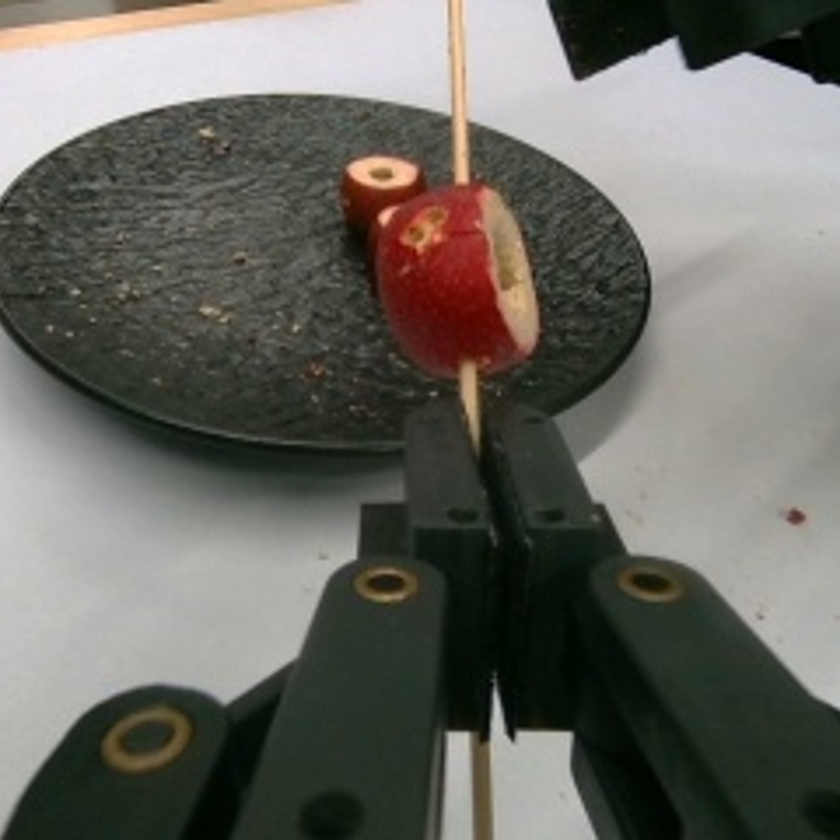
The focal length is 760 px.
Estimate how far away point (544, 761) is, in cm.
15.0
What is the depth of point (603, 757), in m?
0.072
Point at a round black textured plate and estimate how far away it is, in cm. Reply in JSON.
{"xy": [176, 271], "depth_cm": 24.0}
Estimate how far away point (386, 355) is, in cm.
22.1
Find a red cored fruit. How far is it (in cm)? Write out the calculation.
Position in the image: (383, 183)
Opposite edges: (345, 205), (409, 162)
Apparent size = sqrt((409 - 345)^2 + (205 - 162)^2) = 77 px
Real size: about 2.8 cm
Depth = focal length * real size / apparent size = 760 * 2.8 / 77 = 27.6 cm
